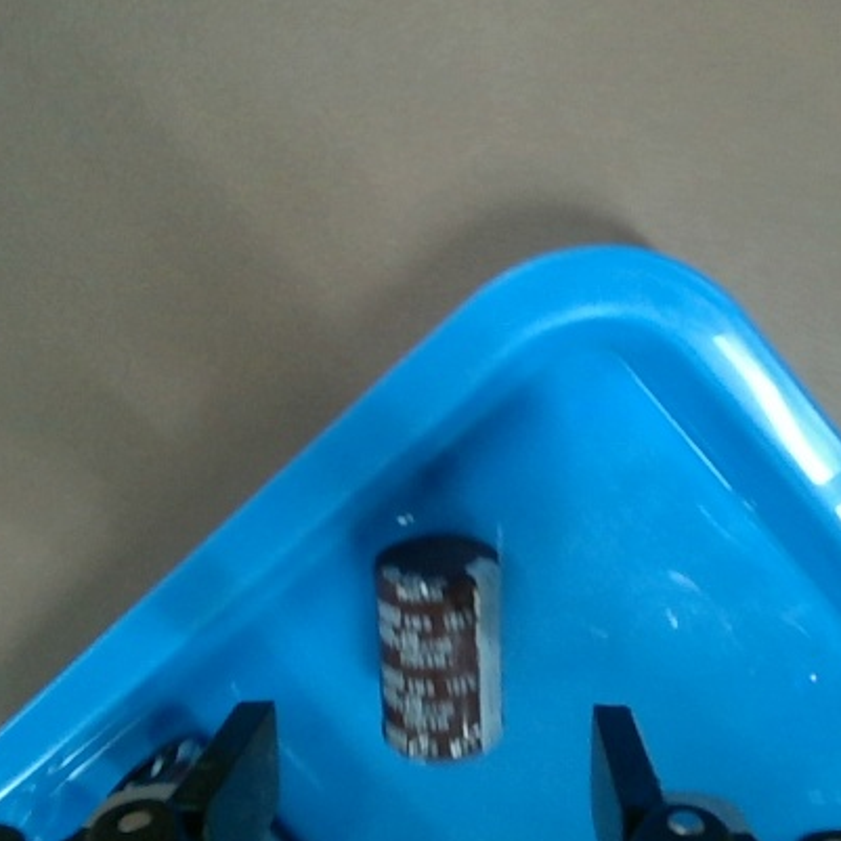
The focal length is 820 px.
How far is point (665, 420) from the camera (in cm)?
19.0
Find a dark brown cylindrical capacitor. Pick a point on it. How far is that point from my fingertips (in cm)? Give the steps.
Where the fingertips would meet: at (431, 769), depth ≈ 16.4 cm
Dark brown cylindrical capacitor: at (437, 579), depth ≈ 17.3 cm
Ahead = object depth - fingertip depth = 17.3 - 16.4 = 0.9 cm
Right of the fingertips ≈ 0.1 cm
Down from the fingertips ≈ -3.7 cm
Distance = √(ahead² + right² + down²) = √(0.9² + 0.1² + (-3.7)²) = 3.8 cm
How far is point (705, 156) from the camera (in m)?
0.177
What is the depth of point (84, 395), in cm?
19.6
